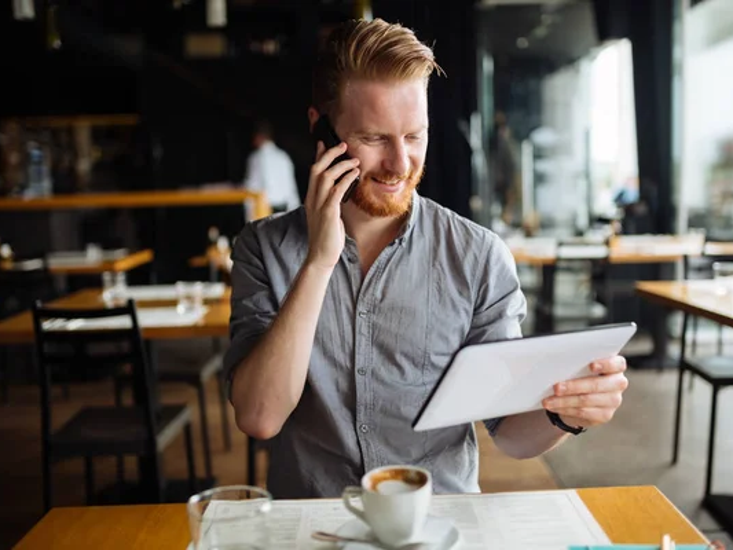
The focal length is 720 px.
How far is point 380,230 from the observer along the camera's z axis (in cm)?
148

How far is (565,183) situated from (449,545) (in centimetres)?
693

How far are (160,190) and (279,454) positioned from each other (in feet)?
29.3

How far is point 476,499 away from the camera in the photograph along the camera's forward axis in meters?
1.07

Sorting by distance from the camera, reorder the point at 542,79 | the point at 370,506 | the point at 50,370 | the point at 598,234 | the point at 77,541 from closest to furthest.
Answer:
the point at 370,506, the point at 77,541, the point at 50,370, the point at 598,234, the point at 542,79

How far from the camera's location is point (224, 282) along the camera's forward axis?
3575mm

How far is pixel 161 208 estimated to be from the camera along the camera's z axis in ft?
21.9

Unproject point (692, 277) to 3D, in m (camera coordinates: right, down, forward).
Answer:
(1.89, 0.01, 4.12)

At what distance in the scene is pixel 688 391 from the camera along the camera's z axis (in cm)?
449

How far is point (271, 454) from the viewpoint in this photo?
4.82 feet

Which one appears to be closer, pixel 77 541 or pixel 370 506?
pixel 370 506

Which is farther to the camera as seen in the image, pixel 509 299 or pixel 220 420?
pixel 220 420

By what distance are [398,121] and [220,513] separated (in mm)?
779

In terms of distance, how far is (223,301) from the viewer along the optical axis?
314 cm

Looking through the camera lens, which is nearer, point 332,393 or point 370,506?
point 370,506

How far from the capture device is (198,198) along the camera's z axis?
6.26m

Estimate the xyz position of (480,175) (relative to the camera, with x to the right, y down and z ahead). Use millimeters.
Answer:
(1141, -996, 7139)

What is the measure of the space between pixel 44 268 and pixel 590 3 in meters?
5.31

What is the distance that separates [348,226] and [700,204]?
5.49 meters

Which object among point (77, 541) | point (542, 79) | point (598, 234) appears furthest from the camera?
point (542, 79)

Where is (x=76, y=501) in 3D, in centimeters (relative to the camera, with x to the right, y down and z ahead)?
(-125, 97, 312)

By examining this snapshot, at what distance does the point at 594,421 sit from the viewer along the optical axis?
112 cm

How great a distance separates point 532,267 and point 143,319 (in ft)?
16.9
